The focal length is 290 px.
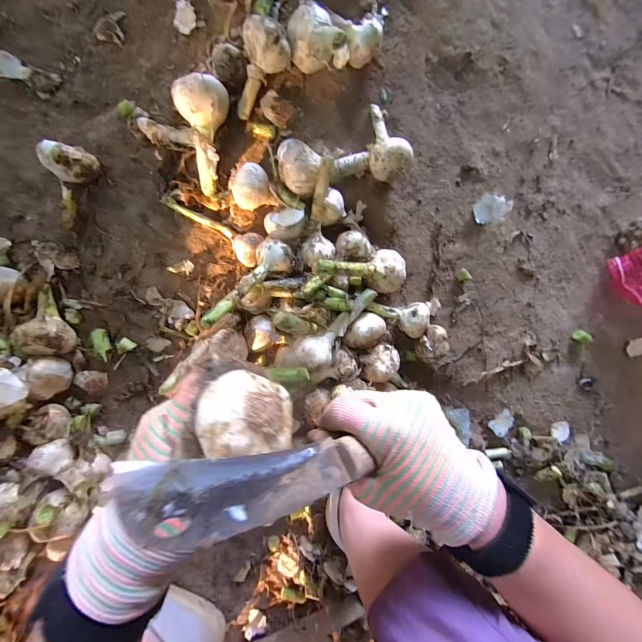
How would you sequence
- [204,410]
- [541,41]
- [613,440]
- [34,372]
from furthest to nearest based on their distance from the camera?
[613,440] → [541,41] → [34,372] → [204,410]

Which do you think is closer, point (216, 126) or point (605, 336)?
point (216, 126)

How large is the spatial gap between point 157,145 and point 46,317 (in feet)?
0.908

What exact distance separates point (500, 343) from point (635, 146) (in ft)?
1.191

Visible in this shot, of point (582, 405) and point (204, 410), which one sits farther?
point (582, 405)

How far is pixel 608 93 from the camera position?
42.7 centimetres

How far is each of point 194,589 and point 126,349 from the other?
0.383 meters

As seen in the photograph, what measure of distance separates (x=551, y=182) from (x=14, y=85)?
29.61 inches

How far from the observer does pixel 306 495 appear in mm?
147

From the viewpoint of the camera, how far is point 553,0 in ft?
1.327

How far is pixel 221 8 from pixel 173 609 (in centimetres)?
82.3

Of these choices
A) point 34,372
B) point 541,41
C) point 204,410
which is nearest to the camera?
point 204,410

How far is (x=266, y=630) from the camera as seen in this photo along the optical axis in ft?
1.463

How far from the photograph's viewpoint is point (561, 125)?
420 millimetres

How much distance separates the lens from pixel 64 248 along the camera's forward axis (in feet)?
1.312

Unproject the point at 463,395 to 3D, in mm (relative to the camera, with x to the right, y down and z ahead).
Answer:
(218, 114, 441)

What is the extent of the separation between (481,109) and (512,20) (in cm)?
12.1

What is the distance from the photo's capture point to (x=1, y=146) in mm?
392

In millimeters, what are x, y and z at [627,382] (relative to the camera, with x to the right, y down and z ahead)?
(494, 99, 463)

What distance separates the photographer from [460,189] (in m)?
0.419

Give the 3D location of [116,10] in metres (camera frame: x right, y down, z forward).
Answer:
(-0.273, -0.415, 0.385)

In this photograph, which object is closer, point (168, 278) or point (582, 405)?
point (168, 278)

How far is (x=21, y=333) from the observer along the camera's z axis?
0.358 metres
